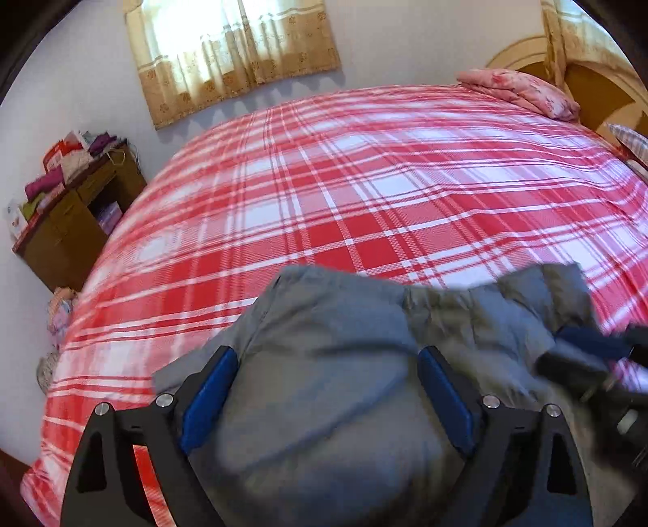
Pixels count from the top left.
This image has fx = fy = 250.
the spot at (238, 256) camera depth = 9.2 in
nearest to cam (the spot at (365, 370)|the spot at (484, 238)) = the spot at (365, 370)
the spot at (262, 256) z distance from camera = 8.9 in
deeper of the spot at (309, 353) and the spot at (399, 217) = the spot at (399, 217)
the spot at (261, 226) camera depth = 10.3 in
